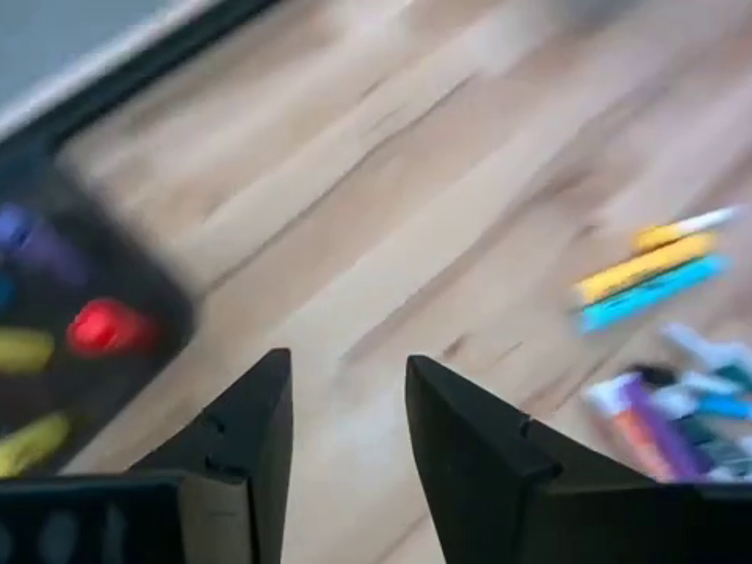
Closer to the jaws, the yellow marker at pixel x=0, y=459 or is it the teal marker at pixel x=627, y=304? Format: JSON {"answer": "yellow marker"}
